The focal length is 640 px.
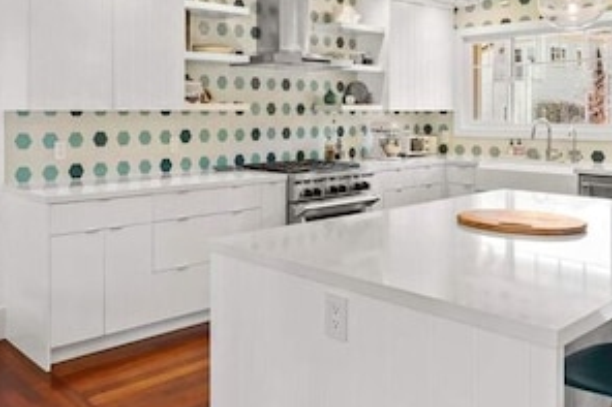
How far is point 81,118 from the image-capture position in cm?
397

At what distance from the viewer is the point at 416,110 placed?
6.24 meters

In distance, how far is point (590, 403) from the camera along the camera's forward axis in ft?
7.35

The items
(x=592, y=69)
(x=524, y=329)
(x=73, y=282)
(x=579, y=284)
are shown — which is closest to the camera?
(x=524, y=329)

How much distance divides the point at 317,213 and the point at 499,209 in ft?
6.05

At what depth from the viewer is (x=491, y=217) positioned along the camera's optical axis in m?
2.60

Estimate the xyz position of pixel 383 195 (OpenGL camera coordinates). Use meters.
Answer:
(0.60, 0.09, -5.36)

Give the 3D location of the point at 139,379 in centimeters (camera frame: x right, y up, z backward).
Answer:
(-86, -89, -332)

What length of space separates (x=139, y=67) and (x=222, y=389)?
240 cm

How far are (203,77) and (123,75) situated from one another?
947 mm

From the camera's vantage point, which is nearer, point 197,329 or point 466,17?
point 197,329

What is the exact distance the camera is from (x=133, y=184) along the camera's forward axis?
12.6 ft

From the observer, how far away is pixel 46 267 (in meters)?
3.29

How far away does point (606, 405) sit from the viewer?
2.38 metres

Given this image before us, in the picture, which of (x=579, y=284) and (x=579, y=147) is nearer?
(x=579, y=284)

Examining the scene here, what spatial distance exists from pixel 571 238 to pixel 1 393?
261 centimetres

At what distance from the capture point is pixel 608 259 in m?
2.04

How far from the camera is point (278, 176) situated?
439 centimetres

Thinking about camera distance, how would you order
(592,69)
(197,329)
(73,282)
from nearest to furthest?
(73,282) → (197,329) → (592,69)

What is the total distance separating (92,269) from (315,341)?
6.49ft

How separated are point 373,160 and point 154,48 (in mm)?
2487

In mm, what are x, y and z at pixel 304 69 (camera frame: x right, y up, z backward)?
(-22, 1097, -5129)

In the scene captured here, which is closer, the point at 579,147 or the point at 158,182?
the point at 158,182
